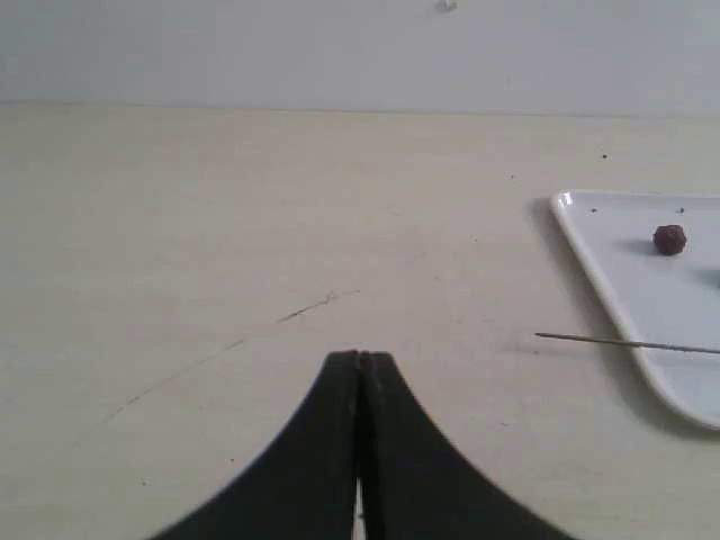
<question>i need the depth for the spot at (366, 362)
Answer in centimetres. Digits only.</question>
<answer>10.9</answer>
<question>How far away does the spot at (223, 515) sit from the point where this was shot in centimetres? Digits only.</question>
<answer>6.2</answer>
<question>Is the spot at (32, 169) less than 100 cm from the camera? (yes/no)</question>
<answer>yes</answer>
